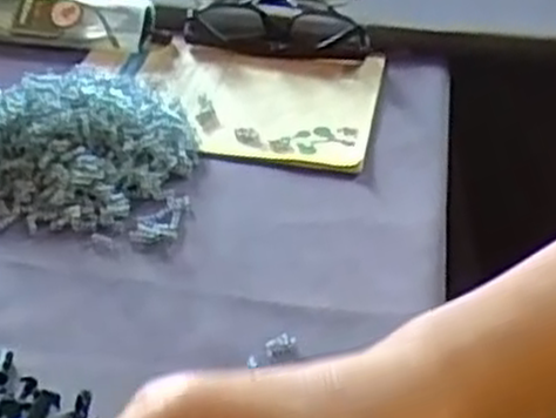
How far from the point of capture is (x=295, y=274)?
0.49 m

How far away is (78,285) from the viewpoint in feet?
1.58

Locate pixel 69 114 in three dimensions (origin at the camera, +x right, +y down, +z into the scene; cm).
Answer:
(-12.4, -5.6, 55.1)

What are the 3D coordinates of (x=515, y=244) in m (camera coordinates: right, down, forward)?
(0.196, 0.029, 0.763)

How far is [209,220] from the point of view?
527 mm

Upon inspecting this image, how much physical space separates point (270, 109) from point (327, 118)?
0.126 ft

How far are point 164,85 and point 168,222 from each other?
145mm

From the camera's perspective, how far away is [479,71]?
67.2 centimetres

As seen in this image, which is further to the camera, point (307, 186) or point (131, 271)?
point (307, 186)

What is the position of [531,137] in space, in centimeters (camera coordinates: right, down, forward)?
(19.8, -5.5, 71.5)

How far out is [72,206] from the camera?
20.64 inches

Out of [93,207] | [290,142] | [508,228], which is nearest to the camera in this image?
[93,207]

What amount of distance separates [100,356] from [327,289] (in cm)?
11.8

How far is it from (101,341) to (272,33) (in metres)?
0.30

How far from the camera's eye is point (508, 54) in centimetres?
67.4

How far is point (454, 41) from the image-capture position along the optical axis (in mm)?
665

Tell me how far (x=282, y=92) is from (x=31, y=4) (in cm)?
20.0

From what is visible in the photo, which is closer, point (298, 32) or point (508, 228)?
point (298, 32)

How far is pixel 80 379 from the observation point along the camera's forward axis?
433 mm

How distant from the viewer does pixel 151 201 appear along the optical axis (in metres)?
0.54

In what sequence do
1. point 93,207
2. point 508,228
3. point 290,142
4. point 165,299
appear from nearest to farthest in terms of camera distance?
1. point 165,299
2. point 93,207
3. point 290,142
4. point 508,228

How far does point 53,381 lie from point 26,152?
0.528 ft
